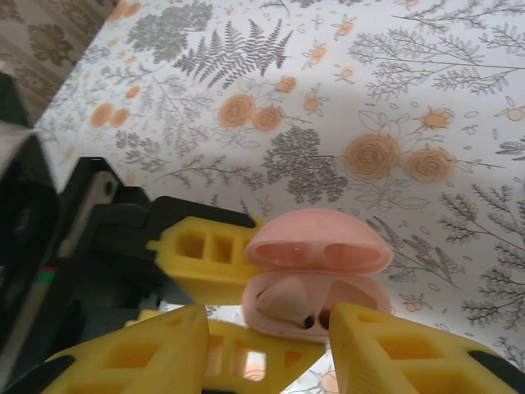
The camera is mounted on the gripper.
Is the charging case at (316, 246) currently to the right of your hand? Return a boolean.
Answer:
true
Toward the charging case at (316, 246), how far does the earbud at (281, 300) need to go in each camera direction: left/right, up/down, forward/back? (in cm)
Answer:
1.1 centimeters to the right, 1.7 centimeters up, 0.1 centimeters forward
